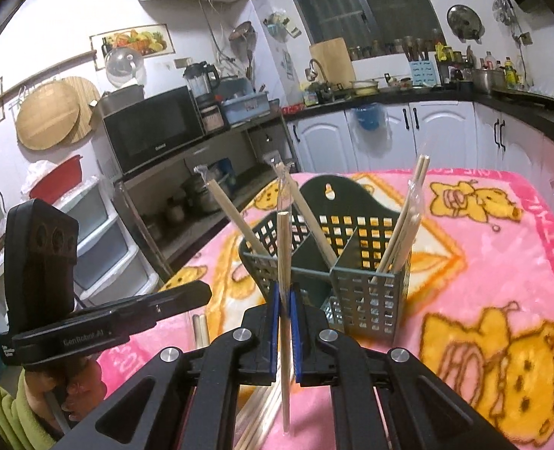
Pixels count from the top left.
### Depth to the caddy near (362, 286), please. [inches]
It's about 7.1 inches away.

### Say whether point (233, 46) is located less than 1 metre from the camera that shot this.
no

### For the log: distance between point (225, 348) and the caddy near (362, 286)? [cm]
It's about 14.3 centimetres.

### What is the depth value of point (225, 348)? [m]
Maybe 0.069 metres.

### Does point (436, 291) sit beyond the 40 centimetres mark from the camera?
no

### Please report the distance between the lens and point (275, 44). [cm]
Point (275, 44) sits about 151.1 centimetres away.

